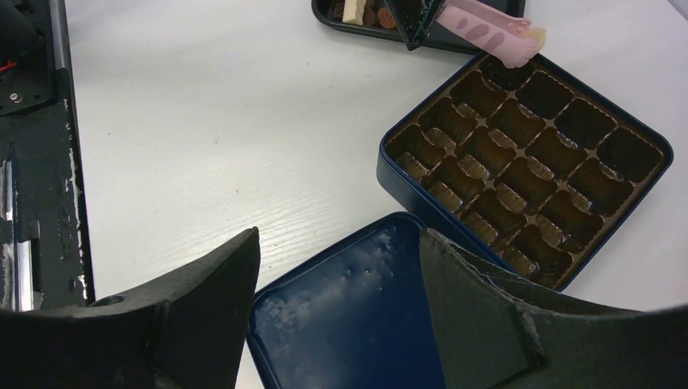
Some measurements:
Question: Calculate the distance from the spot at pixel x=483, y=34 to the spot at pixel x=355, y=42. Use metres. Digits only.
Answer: 0.17

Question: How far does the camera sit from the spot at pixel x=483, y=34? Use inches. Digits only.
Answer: 11

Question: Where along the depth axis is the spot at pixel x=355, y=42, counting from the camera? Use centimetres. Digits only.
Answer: 41

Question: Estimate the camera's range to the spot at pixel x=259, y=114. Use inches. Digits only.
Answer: 15

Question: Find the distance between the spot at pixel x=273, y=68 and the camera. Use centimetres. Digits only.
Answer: 40

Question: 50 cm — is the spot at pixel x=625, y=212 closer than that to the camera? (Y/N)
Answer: Y

